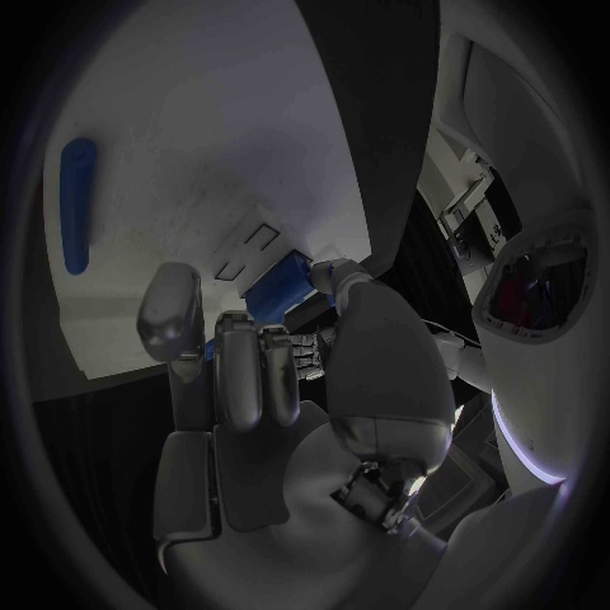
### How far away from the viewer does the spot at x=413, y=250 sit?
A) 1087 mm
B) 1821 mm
A) 1087 mm

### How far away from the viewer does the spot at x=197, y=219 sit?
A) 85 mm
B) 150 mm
A) 85 mm

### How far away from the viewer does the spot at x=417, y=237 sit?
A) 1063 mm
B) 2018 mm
A) 1063 mm

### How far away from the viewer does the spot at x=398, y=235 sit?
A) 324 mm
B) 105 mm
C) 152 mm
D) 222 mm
A) 324 mm

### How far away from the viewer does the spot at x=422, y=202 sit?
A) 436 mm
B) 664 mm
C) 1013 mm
C) 1013 mm

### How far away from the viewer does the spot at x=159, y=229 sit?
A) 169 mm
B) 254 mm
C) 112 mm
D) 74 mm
D) 74 mm

